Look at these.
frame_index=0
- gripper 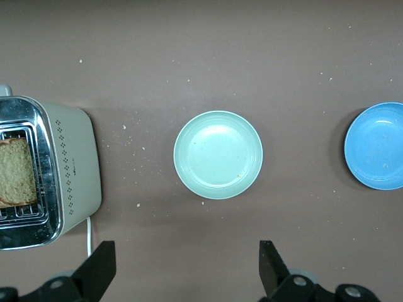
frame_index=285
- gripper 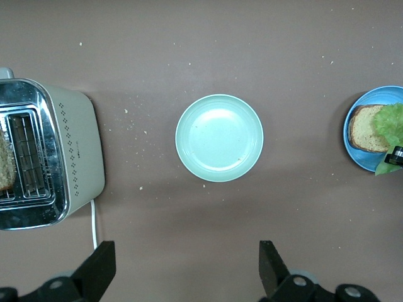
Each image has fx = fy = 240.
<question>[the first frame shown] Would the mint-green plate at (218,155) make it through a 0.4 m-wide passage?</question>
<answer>Yes.</answer>
